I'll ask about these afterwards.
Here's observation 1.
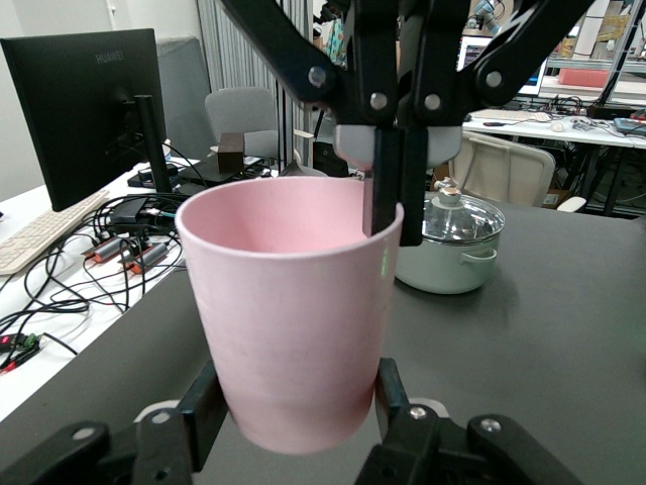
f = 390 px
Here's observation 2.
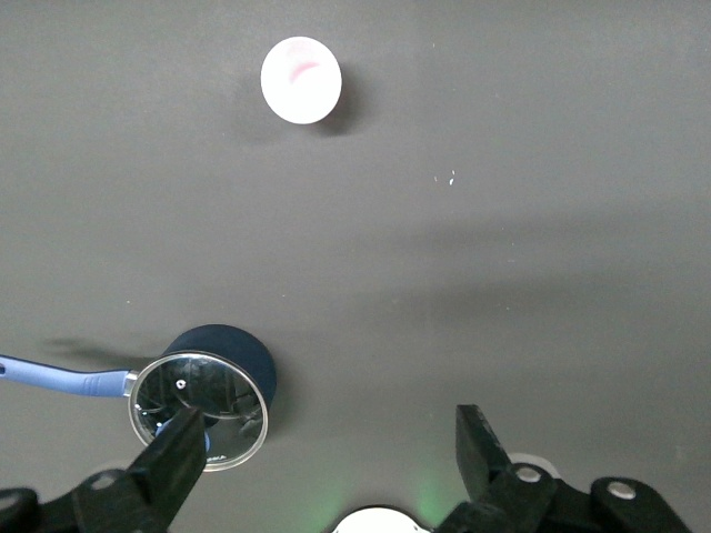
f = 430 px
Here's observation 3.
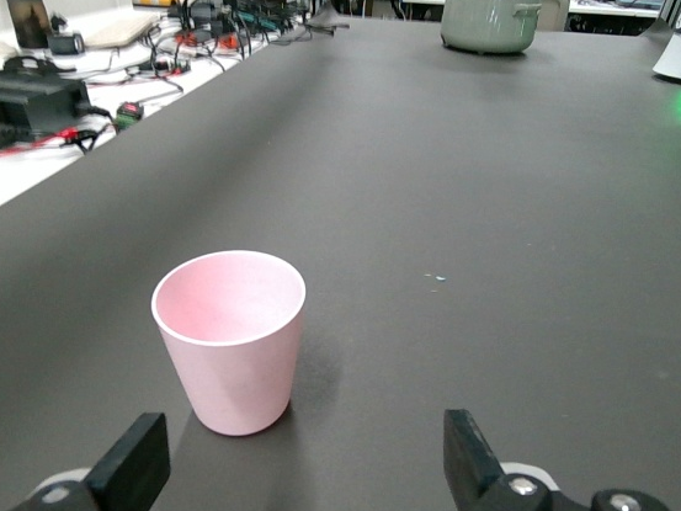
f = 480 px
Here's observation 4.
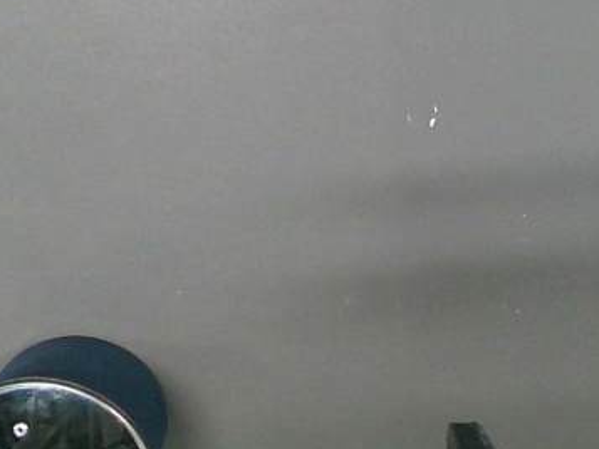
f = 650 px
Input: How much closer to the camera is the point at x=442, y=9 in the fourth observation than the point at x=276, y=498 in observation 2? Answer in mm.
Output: 185 mm.
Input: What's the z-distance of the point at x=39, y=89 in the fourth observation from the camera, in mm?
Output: Roughly 513 mm.
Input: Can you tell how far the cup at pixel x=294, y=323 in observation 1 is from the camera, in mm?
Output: Roughly 94 mm.
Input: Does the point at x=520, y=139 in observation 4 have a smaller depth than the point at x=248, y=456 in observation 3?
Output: No.
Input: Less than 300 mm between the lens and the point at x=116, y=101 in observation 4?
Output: No.
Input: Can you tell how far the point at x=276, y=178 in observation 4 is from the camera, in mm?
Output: Roughly 532 mm.
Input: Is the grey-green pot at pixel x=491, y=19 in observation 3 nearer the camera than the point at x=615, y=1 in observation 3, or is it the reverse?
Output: The grey-green pot at pixel x=491, y=19 in observation 3.
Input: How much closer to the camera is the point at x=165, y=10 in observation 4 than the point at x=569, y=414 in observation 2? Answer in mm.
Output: 116 mm.
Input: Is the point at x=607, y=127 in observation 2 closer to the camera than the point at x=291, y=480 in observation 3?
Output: No.
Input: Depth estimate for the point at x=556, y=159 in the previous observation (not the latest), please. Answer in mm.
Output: Roughly 640 mm.
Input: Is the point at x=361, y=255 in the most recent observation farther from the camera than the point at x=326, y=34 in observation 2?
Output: Yes.
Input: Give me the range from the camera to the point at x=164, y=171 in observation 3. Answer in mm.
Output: Roughly 555 mm.
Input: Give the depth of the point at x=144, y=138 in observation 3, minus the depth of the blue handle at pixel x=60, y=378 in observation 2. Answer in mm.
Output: 126 mm.
